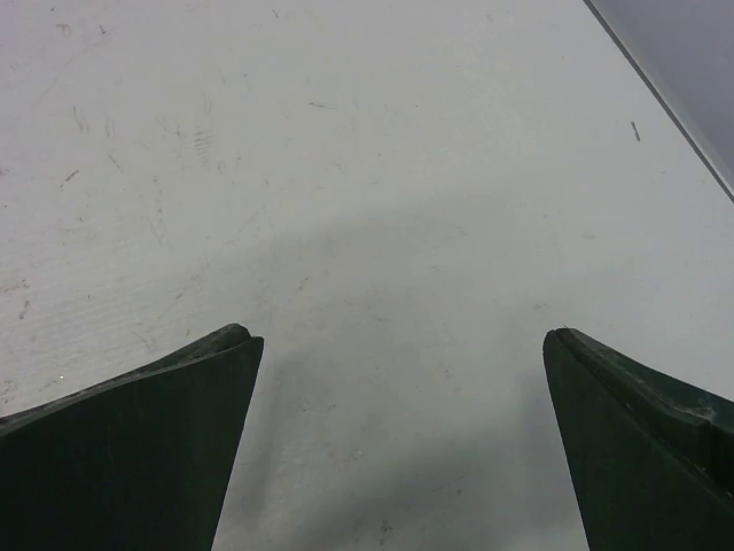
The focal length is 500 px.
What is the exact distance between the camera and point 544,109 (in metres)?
0.25

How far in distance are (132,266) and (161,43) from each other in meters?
0.12

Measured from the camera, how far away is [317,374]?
186 millimetres

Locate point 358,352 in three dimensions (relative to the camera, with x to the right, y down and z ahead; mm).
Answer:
(-3, 29, 191)

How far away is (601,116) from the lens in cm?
25.5

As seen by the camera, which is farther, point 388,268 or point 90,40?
point 90,40

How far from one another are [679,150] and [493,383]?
0.17 meters

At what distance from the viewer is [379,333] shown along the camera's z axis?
0.638 ft

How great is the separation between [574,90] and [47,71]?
0.26 metres

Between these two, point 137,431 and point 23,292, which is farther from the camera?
point 23,292

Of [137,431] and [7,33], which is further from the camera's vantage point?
[7,33]

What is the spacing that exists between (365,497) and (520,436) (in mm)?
61

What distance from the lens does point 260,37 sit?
0.25 meters

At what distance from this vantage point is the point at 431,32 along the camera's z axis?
269 mm

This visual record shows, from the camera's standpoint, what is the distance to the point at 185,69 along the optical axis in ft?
0.79

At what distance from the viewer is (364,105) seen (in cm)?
24.2

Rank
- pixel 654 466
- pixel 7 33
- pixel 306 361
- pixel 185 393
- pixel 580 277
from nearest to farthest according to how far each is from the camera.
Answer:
pixel 654 466 < pixel 185 393 < pixel 306 361 < pixel 580 277 < pixel 7 33

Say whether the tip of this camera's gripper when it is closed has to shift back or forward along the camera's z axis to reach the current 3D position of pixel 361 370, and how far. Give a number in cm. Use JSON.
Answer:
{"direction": "forward", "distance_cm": 3.9}

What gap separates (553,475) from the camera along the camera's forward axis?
0.18 meters

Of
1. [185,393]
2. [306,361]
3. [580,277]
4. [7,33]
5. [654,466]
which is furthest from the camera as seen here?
[7,33]

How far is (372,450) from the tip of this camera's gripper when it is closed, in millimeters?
52

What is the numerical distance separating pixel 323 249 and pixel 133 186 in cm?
8.2

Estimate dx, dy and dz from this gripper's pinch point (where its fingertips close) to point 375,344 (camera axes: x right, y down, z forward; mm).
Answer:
(-7, 9, 44)

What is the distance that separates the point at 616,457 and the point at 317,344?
11.8 centimetres

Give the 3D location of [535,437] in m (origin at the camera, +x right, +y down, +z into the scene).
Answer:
(0.063, 0.061, 0.182)

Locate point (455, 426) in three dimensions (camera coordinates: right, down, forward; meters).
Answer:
(0.033, 0.056, 0.182)

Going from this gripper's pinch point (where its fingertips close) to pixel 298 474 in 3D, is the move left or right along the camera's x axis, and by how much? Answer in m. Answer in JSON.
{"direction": "left", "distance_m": 0.033}
